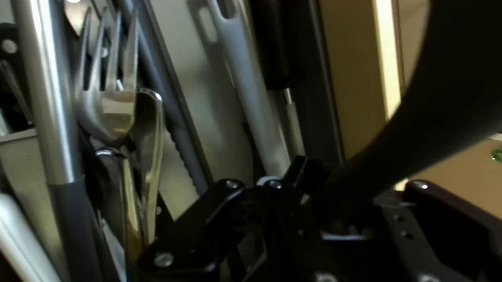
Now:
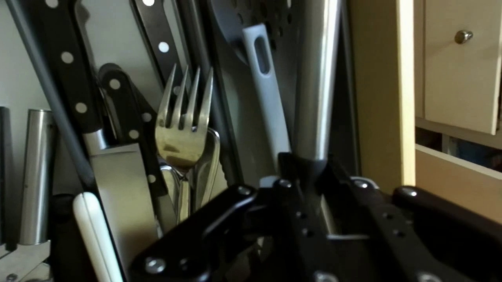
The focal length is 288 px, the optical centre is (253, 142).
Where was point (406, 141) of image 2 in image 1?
[388, 85]
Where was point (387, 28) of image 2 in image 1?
out of view
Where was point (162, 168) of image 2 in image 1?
[99, 153]
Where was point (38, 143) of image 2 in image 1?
out of view
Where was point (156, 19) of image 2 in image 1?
out of view
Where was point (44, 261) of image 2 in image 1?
out of view
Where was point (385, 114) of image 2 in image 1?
[360, 56]
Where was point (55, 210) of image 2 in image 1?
out of view
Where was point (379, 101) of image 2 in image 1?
[351, 41]
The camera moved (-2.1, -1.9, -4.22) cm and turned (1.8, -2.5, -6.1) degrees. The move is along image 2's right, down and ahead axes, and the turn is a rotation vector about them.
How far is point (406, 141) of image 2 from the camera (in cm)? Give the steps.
In image 1: (388, 85)
Lens distortion: small
With the camera's turn undone = (388, 85) rotated by (-1.8, 2.5, 6.1) degrees = (408, 109)
Disparity in y = 109 - 141 = -32 px
Pixels from centre = 109 - 142 = -33 px
Depth = (focal length * move down - pixels from centre * move ahead) / disparity = (288 * (-1.9) - (-33) * (-4.22)) / (-32) = (-547.2 - 139.26) / (-32) = -686.46 / (-32) = 21.5 cm
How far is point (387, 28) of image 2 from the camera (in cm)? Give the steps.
In image 1: out of view, so can't triangulate
Depth by eye ~ 19.5 cm
